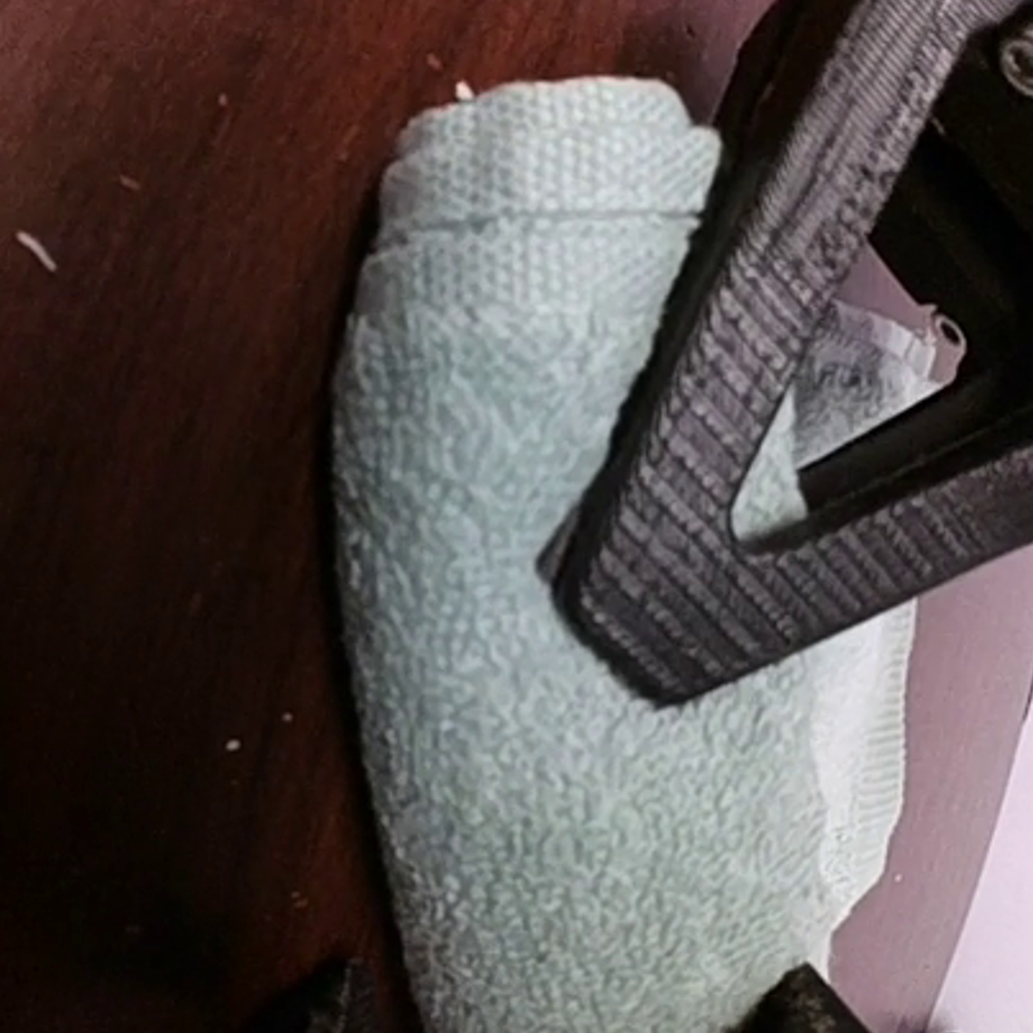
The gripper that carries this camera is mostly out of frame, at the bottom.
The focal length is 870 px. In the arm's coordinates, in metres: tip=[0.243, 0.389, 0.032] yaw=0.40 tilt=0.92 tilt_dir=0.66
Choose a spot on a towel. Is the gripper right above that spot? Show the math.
Towel: pixel (613, 865)
Where the gripper would land: (570, 1003)
Error right in the image ≈ -0.005 m, after correcting for the viewing angle (in raw pixels, the point is right of the landing spot)
Error up in the image ≈ 0.026 m
Image right, in the arm's axes = (cos(yaw), sin(yaw)) = (cos(0.40), sin(0.40)) = (0.921, 0.389)
Image up, in the arm's axes = (-sin(yaw), cos(yaw)) = (-0.389, 0.921)
Move = error right × image right + error up × image up = -0.005 × (0.921, 0.389) + 0.026 × (-0.389, 0.921) = (-0.015, 0.022) m
Target = tip + move = (0.243, 0.389) + (-0.015, 0.022) = (0.228, 0.411) m
Distance to move = √((-0.015)² + 0.022²) = 0.027 m
Lined up (within 0.02 m)? 0.027 ≥ 0.02, so no
